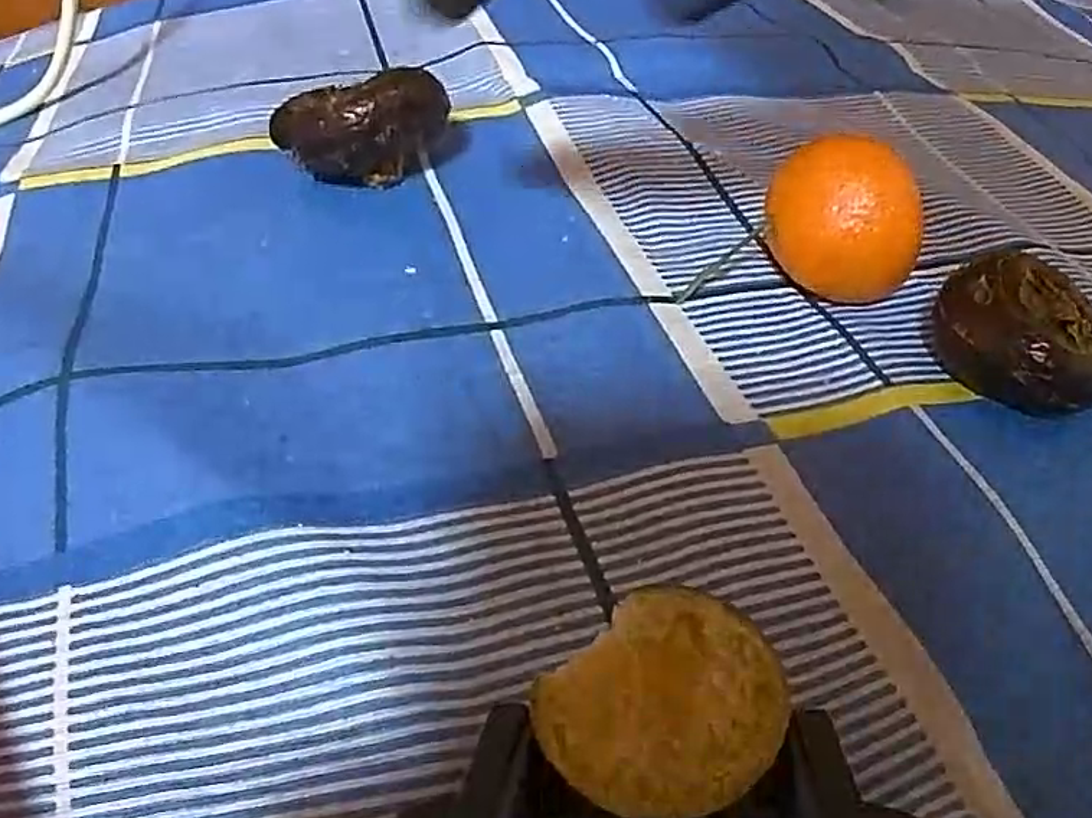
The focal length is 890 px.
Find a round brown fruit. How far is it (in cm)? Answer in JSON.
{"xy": [663, 703], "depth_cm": 10.6}
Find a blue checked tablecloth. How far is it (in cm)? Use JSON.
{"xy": [314, 363], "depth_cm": 17.5}
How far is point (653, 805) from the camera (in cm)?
10.1
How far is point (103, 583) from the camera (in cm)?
13.2
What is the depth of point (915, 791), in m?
0.124
